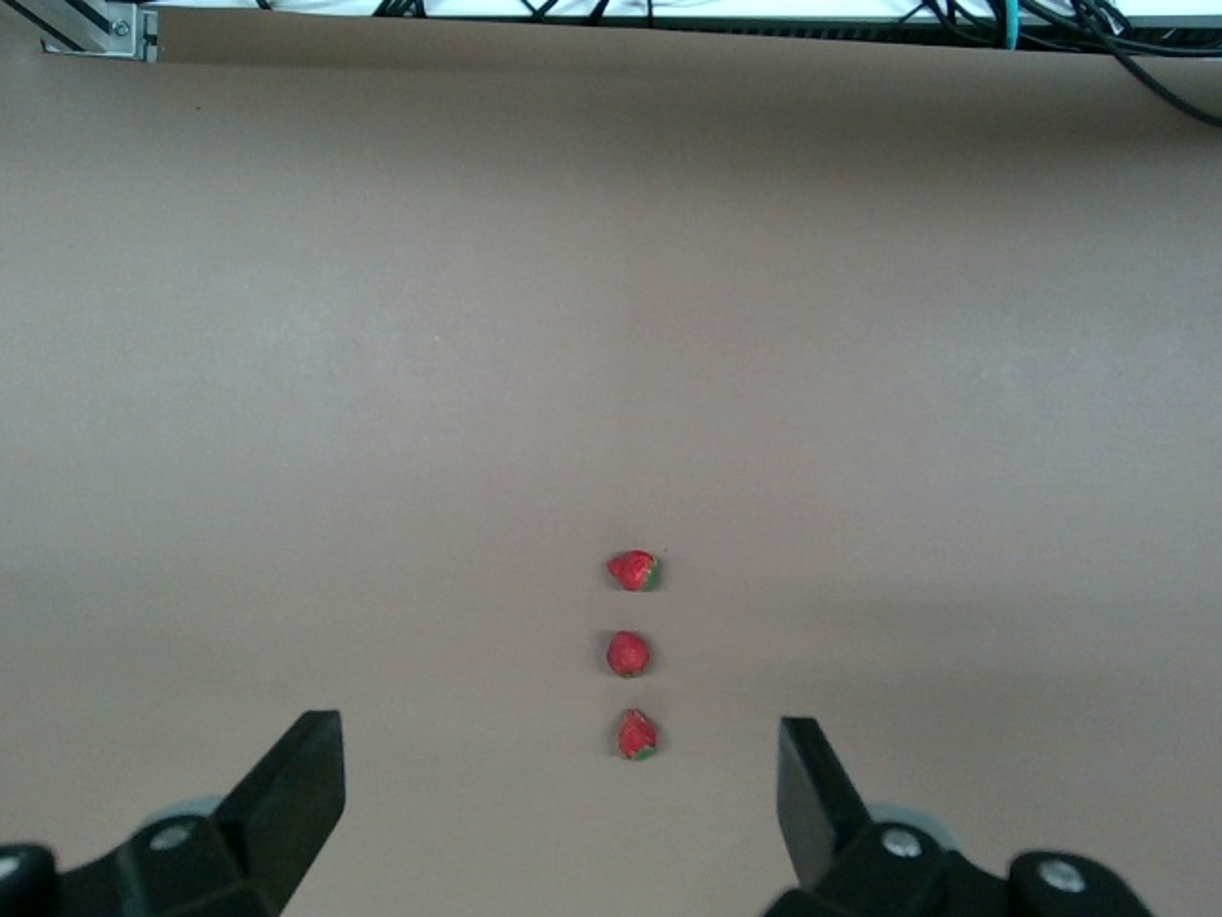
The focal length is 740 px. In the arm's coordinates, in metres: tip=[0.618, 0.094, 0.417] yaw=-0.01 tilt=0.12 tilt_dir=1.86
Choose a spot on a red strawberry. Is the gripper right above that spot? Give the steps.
Red strawberry: pixel (634, 568)
Going straight down, the gripper lands at: (616, 535)
Gap right in the picture: about 0.014 m
Gap up in the picture: about -0.023 m
Picture right, in the arm's axes = (cos(yaw), sin(yaw)) = (cos(-0.01), sin(-0.01)) = (1.000, -0.010)
Picture up, in the arm's axes = (-sin(yaw), cos(yaw)) = (0.010, 1.000)
Move = gap right * picture right + gap up * picture up = 0.014 * (1.000, -0.010) + (-0.023) * (0.010, 1.000) = (0.014, -0.023) m
Goal = tip + move = (0.618, 0.094) + (0.014, -0.023) = (0.632, 0.071) m
Distance to move = sqrt(0.014^2 + (-0.023)^2) = 0.027 m
Lined up (within 0.02 m)? 0.027 >= 0.02, so no
